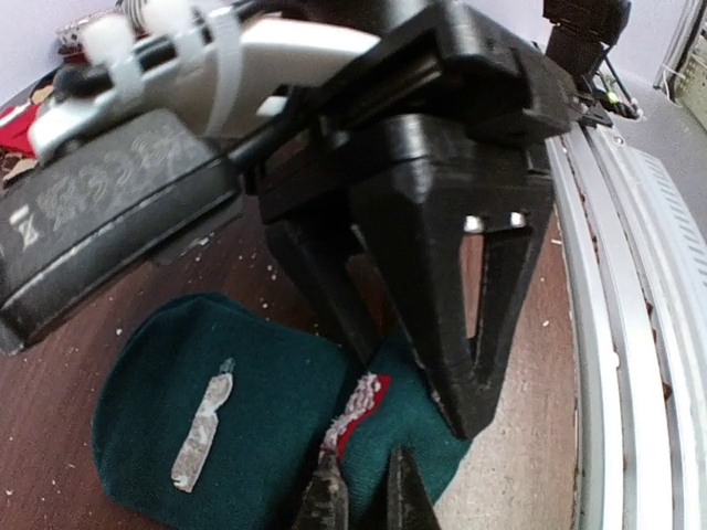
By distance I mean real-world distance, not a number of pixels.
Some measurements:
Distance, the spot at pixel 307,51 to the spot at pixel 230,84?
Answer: 1.7 cm
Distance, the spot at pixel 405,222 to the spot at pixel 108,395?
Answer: 12.5 cm
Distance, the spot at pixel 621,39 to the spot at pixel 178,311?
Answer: 69.5 cm
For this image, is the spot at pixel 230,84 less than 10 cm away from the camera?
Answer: yes
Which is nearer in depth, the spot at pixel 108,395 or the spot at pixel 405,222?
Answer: the spot at pixel 405,222
